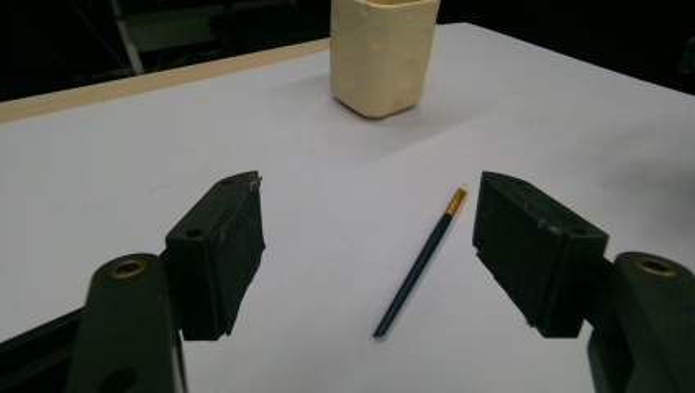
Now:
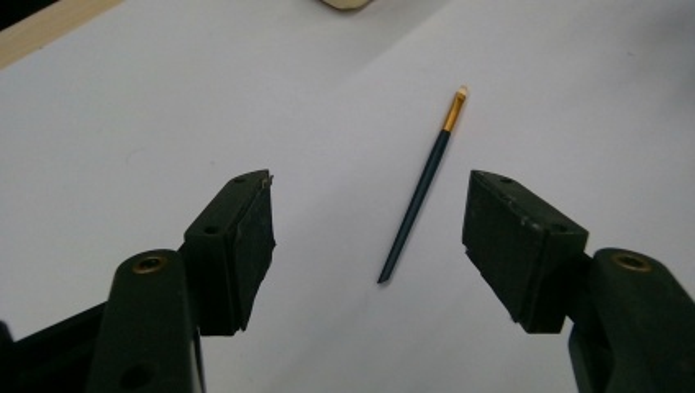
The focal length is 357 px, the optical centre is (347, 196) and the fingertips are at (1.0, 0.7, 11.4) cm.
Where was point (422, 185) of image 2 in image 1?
[425, 254]
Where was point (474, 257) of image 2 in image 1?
[486, 261]
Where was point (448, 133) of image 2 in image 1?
[450, 217]
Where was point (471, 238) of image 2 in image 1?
[483, 240]
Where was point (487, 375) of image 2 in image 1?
out of view
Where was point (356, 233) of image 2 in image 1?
[356, 287]
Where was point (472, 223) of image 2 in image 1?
[484, 226]
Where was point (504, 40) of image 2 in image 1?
[500, 158]
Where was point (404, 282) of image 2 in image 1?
[400, 340]
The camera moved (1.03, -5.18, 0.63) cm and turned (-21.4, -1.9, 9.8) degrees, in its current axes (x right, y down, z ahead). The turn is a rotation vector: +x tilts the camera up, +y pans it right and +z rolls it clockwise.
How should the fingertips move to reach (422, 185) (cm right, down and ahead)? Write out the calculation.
Match in image 1: (425, 254)
Lens distortion: small
Corrected for the turn = (425, 254) rotated by (21.4, 1.9, -9.8) degrees = (436, 104)
Shift in y = 104 - 185 = -81 px
Pixels from centre = 104 - 196 = -92 px
Depth = (focal length * move down - pixels from centre * move ahead) / shift = (357 * (-5.18) - (-92) * 0.63) / (-81) = (-1849.26 - (-57.96)) / (-81) = -1791.3 / (-81) = 22.1 cm
Right of the camera = (x - centre x) * depth / focal length = (422 - 347) * 22.1 / 357 = 4.6 cm
Down from the camera = (y - centre y) * depth / focal length = (185 - 196) * 22.1 / 357 = -0.7 cm
From the fingertips = (right, down, depth) - fingertips = (4.6, -0.7, 22.1) - (1.0, 0.7, 11.4) = (3.6, -1.4, 10.7) cm
Between the fingers? no
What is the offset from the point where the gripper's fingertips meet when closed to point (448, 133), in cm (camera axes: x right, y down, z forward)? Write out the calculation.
Match in image 1: (450, 217)
Lens distortion: small
Corrected for the turn = (450, 217) rotated by (21.4, 1.9, -9.8) degrees = (460, 59)
Shift in y = 59 - 133 = -74 px
Pixels from centre = 59 - 196 = -137 px
Depth = (focal length * move down - pixels from centre * move ahead) / shift = (357 * (-5.18) - (-137) * 0.63) / (-74) = (-1849.26 - (-86.31)) / (-74) = -1762.95 / (-74) = 23.8 cm
Right of the camera = (x - centre x) * depth / focal length = (448 - 347) * 23.8 / 357 = 6.7 cm
Down from the camera = (y - centre y) * depth / focal length = (133 - 196) * 23.8 / 357 = -4.2 cm
From the fingertips = (right, down, depth) - fingertips = (6.7, -4.2, 23.8) - (1.0, 0.7, 11.4) = (5.7, -4.9, 12.4) cm
Between the fingers? no
